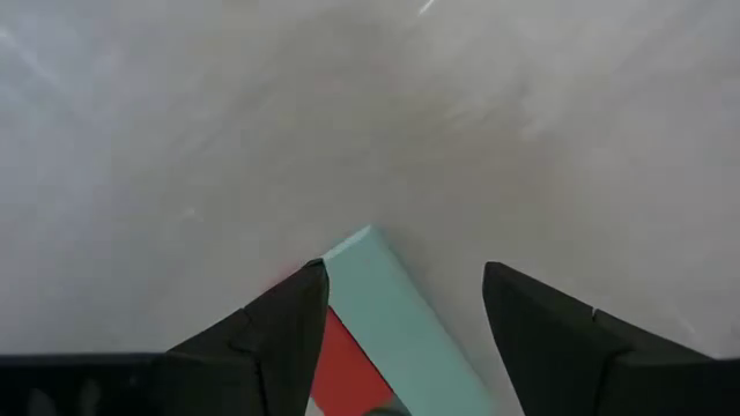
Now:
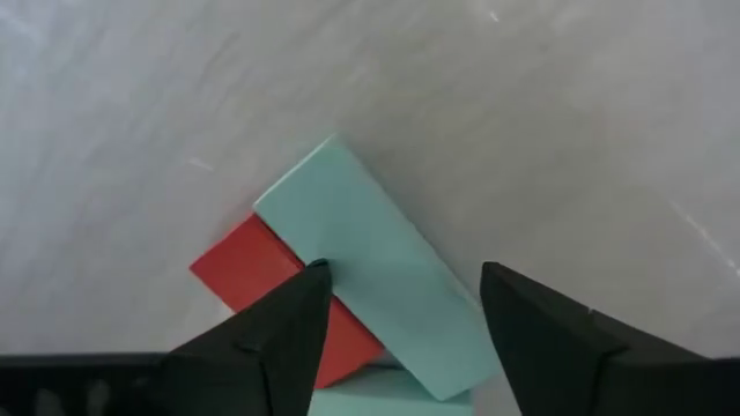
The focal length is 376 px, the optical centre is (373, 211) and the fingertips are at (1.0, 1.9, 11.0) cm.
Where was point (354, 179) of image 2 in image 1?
[382, 261]
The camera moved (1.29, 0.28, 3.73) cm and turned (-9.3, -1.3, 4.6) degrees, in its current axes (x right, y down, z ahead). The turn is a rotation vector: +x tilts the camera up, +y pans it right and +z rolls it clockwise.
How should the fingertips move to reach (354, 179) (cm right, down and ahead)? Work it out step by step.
In image 1: (382, 261)
Lens distortion: small
Without the rotation = (382, 261) rotated by (9.3, 1.3, -4.6) degrees = (392, 199)
Disparity in x = 392 - 354 = 38 px
Pixels from centre = 392 - 373 = 19 px
Depth = (focal length * move right - pixels from centre * move ahead) / disparity = (376 * 1.29 - 19 * 3.73) / 38 = (485.04 - 70.87) / 38 = 414.17 / 38 = 10.9 cm
Right of the camera = (x - centre x) * depth / focal length = (354 - 373) * 10.9 / 376 = -0.6 cm
Down from the camera = (y - centre y) * depth / focal length = (179 - 211) * 10.9 / 376 = -0.9 cm
From the fingertips = (right, down, depth) - fingertips = (-0.6, -0.9, 10.9) - (1.0, 1.9, 11.0) = (-1.6, -2.8, -0.1) cm
Between the fingers? no
